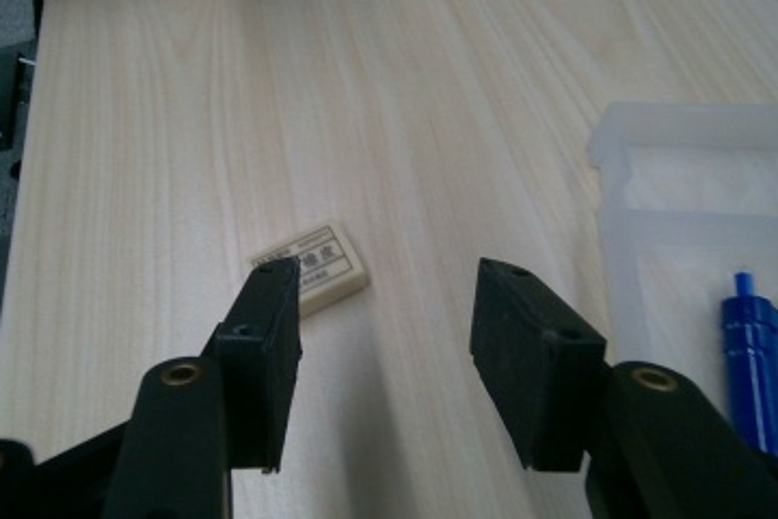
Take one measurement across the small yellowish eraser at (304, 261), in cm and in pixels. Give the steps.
Actual size ~ 2.3 cm
Endpoints: (293, 238), (326, 304)
Apparent size = sqrt((326 - 293)**2 + (304 - 238)**2) = 74 px
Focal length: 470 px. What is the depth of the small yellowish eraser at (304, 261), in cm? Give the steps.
Depth = focal length * actual size / apparent size = 470 * 2.3 / 74 = 14.6 cm
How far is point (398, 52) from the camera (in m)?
0.200
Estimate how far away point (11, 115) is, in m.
1.067
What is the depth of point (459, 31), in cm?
20.4
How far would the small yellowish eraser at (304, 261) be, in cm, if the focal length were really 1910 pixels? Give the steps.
Depth = focal length * actual size / apparent size = 1910 * 2.3 / 74 = 59.4 cm
